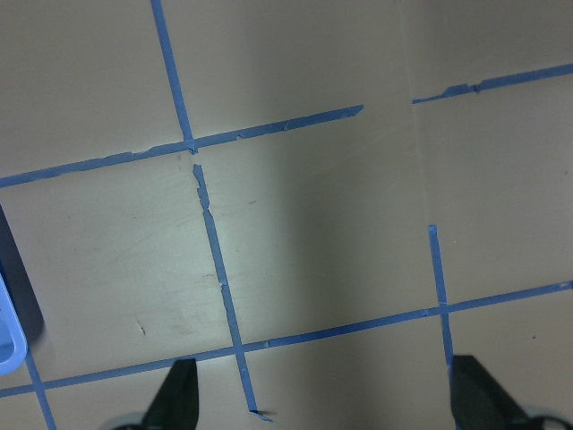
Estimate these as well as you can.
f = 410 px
what's the side-to-side gap from the fingers to the blue tray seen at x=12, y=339 Left 31 cm
Advance the TCP 19 cm along its approach direction: would it remain short of the blue tray? Answer yes or no. Yes
